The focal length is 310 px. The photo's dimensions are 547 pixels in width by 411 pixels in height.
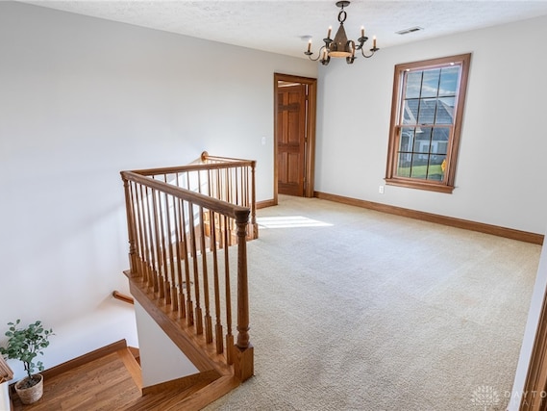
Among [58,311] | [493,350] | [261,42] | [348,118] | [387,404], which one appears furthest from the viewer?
[348,118]

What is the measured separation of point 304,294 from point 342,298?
0.30 metres

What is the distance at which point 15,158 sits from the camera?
291 centimetres

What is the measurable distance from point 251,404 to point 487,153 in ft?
12.5

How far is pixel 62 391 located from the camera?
10.6ft

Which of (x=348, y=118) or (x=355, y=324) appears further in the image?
(x=348, y=118)

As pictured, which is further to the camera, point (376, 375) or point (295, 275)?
point (295, 275)

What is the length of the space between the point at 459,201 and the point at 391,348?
2.90m

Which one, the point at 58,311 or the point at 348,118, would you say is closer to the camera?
the point at 58,311

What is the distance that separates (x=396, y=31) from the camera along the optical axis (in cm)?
365

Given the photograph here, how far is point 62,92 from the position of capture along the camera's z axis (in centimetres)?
308

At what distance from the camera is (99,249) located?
3531 mm

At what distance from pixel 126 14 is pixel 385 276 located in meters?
3.58

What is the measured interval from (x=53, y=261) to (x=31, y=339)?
78cm

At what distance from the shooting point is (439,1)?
2.77 metres

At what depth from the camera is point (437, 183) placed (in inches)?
166

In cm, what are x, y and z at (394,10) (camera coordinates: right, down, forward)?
(117, -188, 298)

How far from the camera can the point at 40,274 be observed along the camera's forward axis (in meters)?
3.21

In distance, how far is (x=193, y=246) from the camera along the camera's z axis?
1740mm

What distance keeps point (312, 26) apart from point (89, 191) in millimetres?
3081

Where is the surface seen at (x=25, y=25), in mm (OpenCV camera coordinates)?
(-2283, -1654, 2811)

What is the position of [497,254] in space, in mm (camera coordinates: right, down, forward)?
(2314, 507, 3209)

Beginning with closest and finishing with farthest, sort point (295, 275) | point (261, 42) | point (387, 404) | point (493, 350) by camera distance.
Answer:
point (387, 404), point (493, 350), point (295, 275), point (261, 42)
